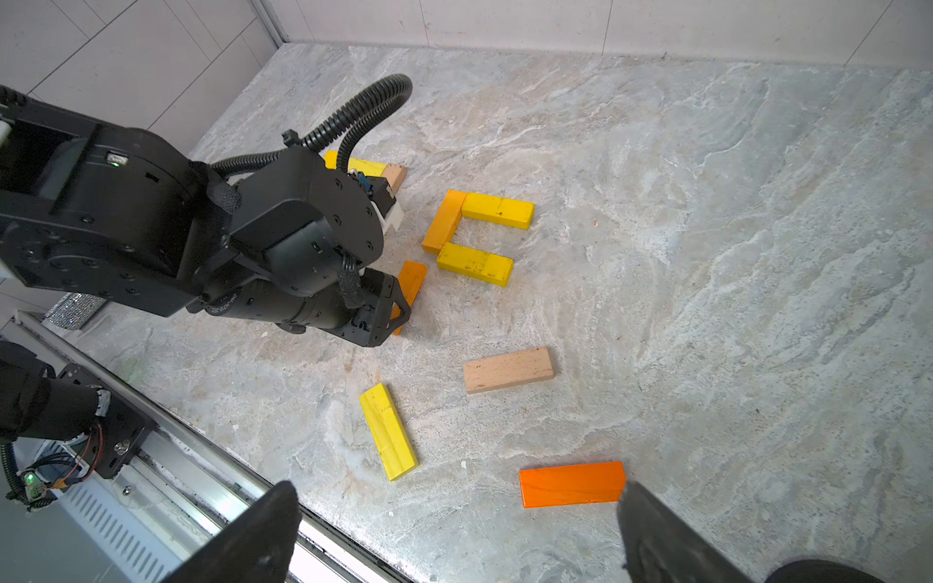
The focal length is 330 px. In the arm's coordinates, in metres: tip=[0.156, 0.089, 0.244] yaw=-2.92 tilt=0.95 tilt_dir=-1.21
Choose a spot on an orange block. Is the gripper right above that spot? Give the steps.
Orange block: at (588, 482)
Going straight down, the gripper lands at: (502, 492)
Gap right in the picture ~ 0.076 m
Gap up in the picture ~ 0.008 m
Picture right, in the arm's axes = (cos(yaw), sin(yaw)) = (cos(-2.92), sin(-2.92)) = (-0.976, -0.220)
Picture up, in the arm's axes = (-sin(yaw), cos(yaw)) = (0.220, -0.976)
Move = gap right * picture right + gap up * picture up = 0.076 * (-0.976, -0.220) + 0.008 * (0.220, -0.976) = (-0.072, -0.025) m
Goal = tip + move = (0.156, 0.089) + (-0.072, -0.025) = (0.084, 0.064) m
Length of the move = sqrt((-0.072)**2 + (-0.025)**2) = 0.076 m
Lined up (within 0.02 m)? 0.076 >= 0.02, so no
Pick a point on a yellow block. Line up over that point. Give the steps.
Yellow block: at (390, 438)
Going straight down, the gripper lands at: (502, 492)
Gap right in the picture ~ -0.109 m
Gap up in the picture ~ 0.045 m
Picture right, in the arm's axes = (cos(yaw), sin(yaw)) = (cos(-2.92), sin(-2.92)) = (-0.976, -0.220)
Picture up, in the arm's axes = (-sin(yaw), cos(yaw)) = (0.220, -0.976)
Move = gap right * picture right + gap up * picture up = -0.109 * (-0.976, -0.220) + 0.045 * (0.220, -0.976) = (0.116, -0.020) m
Goal = tip + move = (0.156, 0.089) + (0.116, -0.020) = (0.272, 0.069) m
Length of the move = sqrt(0.116**2 + (-0.020)**2) = 0.118 m
Lined up already (within 0.02 m)? 0.118 >= 0.02, so no
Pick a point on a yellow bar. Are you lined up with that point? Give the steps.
Yellow bar: at (503, 211)
Going straight down, the gripper lands at: (502, 492)
Gap right in the picture ~ 0.021 m
Gap up in the picture ~ 0.295 m
Picture right, in the arm's axes = (cos(yaw), sin(yaw)) = (cos(-2.92), sin(-2.92)) = (-0.976, -0.220)
Picture up, in the arm's axes = (-sin(yaw), cos(yaw)) = (0.220, -0.976)
Move = gap right * picture right + gap up * picture up = 0.021 * (-0.976, -0.220) + 0.295 * (0.220, -0.976) = (0.044, -0.293) m
Goal = tip + move = (0.156, 0.089) + (0.044, -0.293) = (0.200, -0.204) m
Length of the move = sqrt(0.044**2 + (-0.293)**2) = 0.296 m
Lined up (within 0.02 m)? 0.296 >= 0.02, so no
